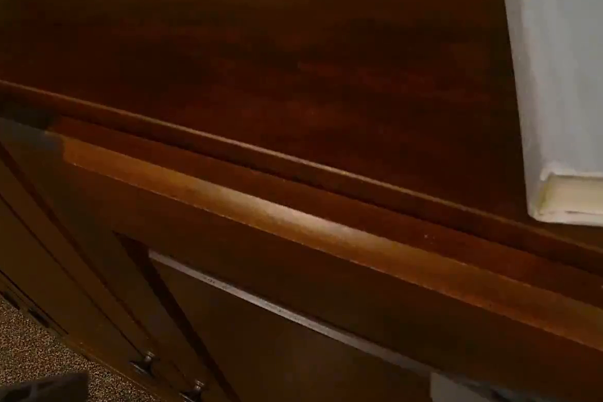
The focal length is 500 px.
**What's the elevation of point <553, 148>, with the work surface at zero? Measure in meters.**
0.021

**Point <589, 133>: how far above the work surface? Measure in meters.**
0.021

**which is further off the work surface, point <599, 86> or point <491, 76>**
point <599, 86>

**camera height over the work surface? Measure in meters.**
0.119

